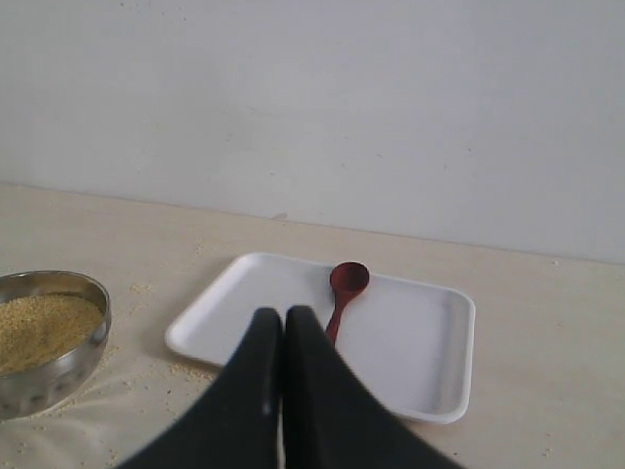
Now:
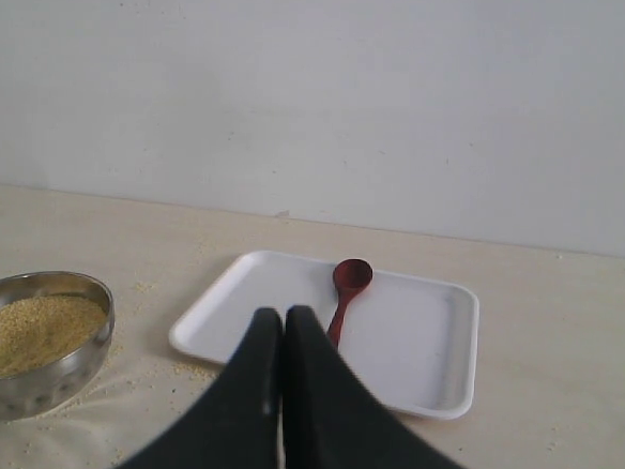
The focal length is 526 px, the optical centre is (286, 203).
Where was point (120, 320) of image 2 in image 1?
[116, 321]
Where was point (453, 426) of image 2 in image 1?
[448, 431]
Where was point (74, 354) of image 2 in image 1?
[70, 354]
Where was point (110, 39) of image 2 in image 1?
[110, 38]
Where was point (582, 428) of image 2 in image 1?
[577, 434]
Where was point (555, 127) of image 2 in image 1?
[553, 134]
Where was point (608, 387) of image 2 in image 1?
[603, 393]
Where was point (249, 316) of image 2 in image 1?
[249, 316]
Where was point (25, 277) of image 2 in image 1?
[21, 276]
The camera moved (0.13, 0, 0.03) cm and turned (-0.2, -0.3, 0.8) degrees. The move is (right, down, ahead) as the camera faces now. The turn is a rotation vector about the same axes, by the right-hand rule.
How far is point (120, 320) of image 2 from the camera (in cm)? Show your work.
Same point in image 1: (116, 321)
Lens distortion: small
Without the rotation = (116, 321) rotated by (0.2, 0.3, -0.8) degrees = (121, 321)
Parallax in x = 121 − 120 = 1 px, too small to triangulate
Depth by eye ≈ 52.1 cm
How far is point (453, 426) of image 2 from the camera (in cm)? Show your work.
Same point in image 1: (448, 431)
Lens distortion: small
Without the rotation = (448, 431) rotated by (0.2, 0.3, -0.8) degrees = (454, 427)
Parallax in x = 454 − 453 = 1 px, too small to triangulate
Depth by eye ≈ 39.7 cm
